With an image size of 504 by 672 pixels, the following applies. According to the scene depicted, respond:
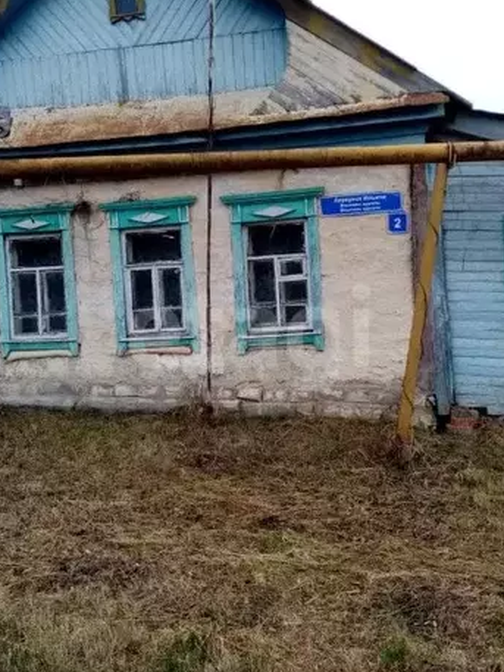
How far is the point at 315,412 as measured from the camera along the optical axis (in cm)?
844

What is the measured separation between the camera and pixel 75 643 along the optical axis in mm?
3901

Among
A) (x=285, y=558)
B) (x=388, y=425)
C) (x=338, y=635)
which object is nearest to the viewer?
(x=338, y=635)

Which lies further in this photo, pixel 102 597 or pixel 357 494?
pixel 357 494

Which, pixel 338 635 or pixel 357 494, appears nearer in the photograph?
pixel 338 635

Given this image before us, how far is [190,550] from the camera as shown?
5177mm

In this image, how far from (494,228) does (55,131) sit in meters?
4.26

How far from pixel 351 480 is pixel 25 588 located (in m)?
2.64

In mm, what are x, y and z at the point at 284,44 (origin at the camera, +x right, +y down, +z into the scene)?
(287, -2588, 8178)

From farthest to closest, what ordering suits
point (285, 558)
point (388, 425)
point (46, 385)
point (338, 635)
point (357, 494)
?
point (46, 385) → point (388, 425) → point (357, 494) → point (285, 558) → point (338, 635)

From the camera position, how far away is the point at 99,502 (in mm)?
6200

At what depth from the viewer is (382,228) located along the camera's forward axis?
8034 mm

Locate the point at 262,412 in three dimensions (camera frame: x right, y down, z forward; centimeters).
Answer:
(10, 72, 860)

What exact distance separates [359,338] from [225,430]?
145 cm

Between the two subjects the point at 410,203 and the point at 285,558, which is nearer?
the point at 285,558

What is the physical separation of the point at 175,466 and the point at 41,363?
2.81 meters

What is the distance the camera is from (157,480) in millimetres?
6696

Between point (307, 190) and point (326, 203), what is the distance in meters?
0.21

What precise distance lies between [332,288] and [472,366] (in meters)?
1.41

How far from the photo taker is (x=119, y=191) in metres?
8.85

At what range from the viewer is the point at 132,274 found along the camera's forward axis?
9.02 metres

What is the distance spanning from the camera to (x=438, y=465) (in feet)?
22.1

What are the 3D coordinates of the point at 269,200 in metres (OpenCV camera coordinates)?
(0.16, -1.23, 8.36)
